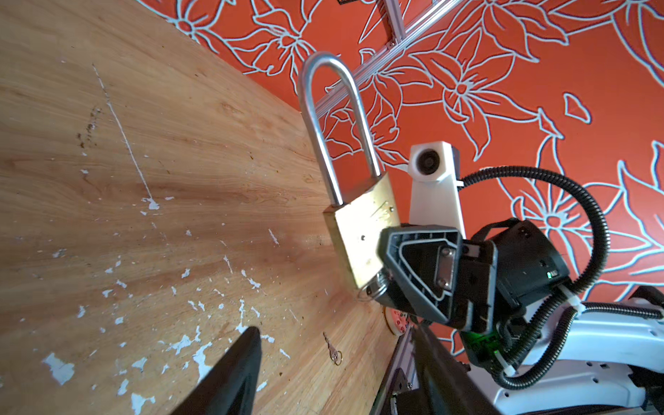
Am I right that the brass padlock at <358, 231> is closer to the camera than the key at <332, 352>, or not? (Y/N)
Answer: Y
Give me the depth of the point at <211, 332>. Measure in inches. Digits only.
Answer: 9.7
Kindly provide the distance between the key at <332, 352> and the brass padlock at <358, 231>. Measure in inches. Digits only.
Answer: 12.7
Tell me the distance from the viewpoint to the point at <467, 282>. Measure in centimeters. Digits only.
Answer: 17.8
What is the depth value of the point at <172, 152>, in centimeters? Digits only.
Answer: 31.0
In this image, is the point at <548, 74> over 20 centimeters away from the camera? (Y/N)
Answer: Y
